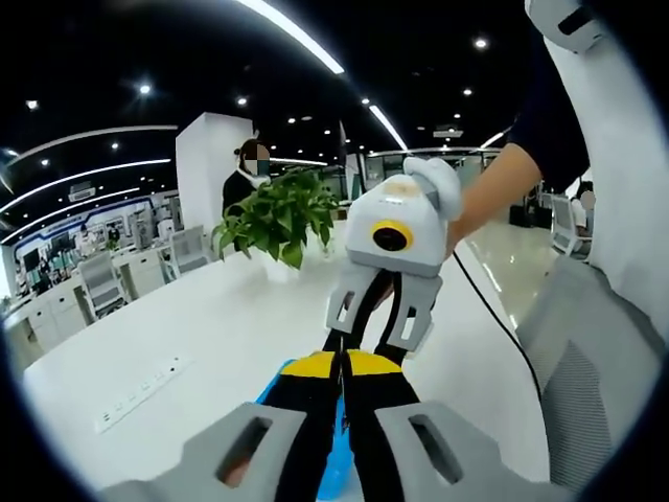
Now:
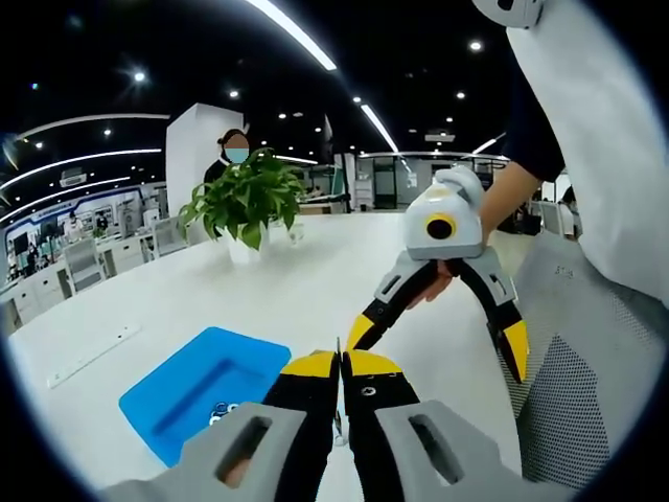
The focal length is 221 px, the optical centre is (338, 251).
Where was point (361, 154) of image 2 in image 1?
[370, 153]
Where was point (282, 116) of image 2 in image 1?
[291, 121]
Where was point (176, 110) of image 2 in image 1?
[183, 120]
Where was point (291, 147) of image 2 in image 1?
[300, 151]
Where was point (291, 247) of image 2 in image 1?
[323, 261]
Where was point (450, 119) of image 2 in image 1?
[457, 115]
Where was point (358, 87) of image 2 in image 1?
[365, 88]
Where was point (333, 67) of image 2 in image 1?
[341, 70]
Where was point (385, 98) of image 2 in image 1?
[392, 98]
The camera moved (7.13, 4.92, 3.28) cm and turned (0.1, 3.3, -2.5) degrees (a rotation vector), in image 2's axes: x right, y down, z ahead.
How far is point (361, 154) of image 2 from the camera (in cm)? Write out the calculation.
Match in image 1: (370, 153)
Lens distortion: too large to triangulate
Depth ≈ 573.2 cm
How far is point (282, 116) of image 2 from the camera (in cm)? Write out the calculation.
Match in image 1: (291, 121)
Lens distortion: too large to triangulate
Depth ≈ 373.9 cm
